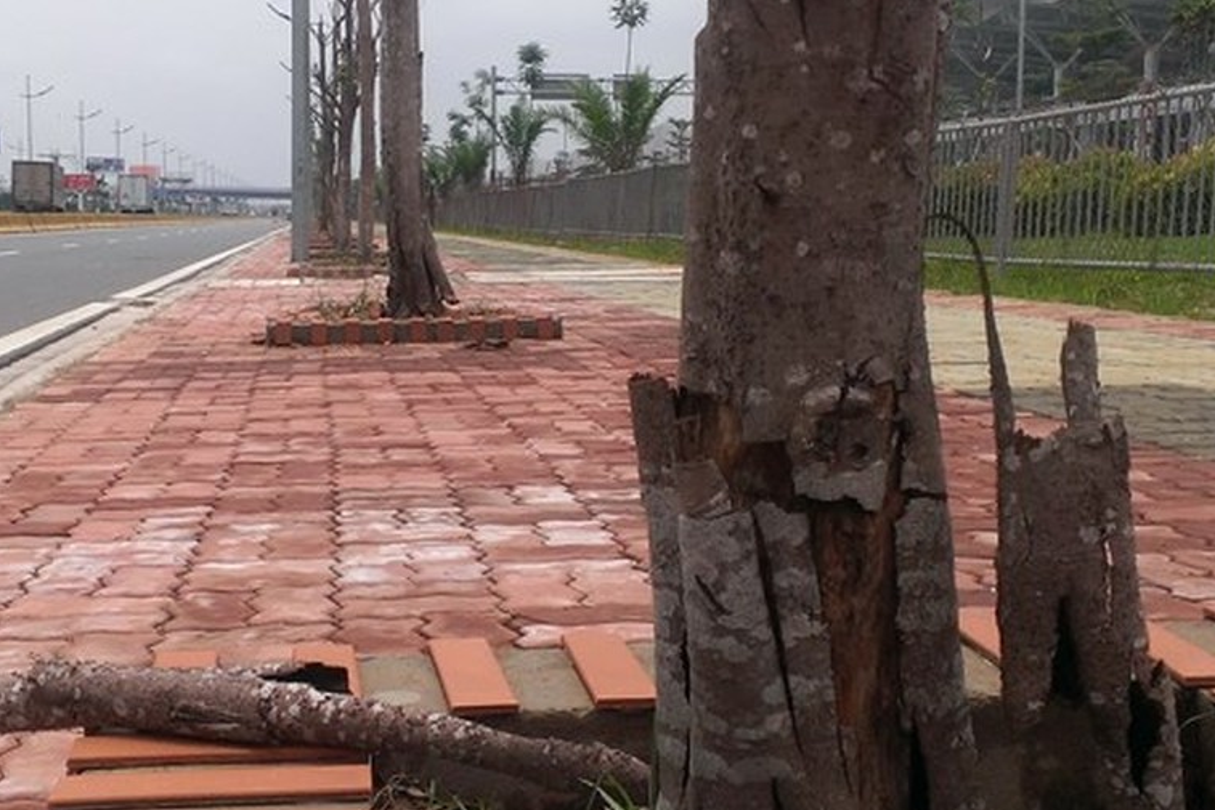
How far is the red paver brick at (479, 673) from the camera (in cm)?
251.0
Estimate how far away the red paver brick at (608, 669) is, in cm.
252.3
